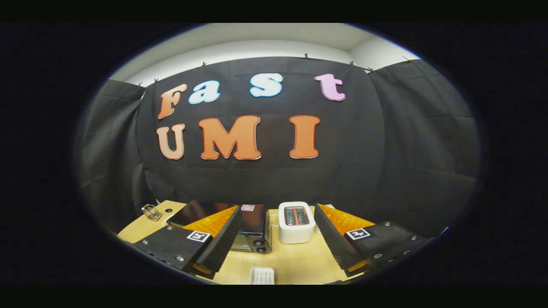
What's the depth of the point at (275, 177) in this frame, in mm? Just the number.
691
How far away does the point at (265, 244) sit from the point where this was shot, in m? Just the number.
0.298
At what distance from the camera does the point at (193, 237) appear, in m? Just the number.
0.062
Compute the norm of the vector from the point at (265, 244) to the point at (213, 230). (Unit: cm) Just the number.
31.4
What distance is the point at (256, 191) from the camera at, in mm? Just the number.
721
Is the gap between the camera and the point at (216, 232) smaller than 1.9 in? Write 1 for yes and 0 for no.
0
